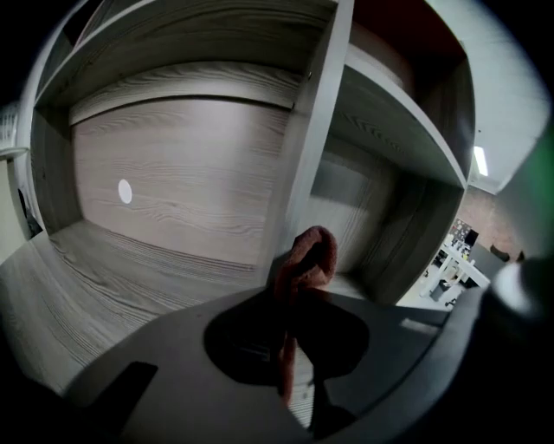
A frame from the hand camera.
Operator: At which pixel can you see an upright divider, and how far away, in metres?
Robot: (308, 146), 0.06 meters
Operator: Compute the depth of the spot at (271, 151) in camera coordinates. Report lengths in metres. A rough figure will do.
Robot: 0.17 meters
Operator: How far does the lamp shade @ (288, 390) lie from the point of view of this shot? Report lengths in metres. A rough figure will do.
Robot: no lamp shade visible
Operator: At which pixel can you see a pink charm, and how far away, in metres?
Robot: no pink charm in this image
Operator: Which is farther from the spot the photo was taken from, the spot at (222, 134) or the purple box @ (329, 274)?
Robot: no purple box visible
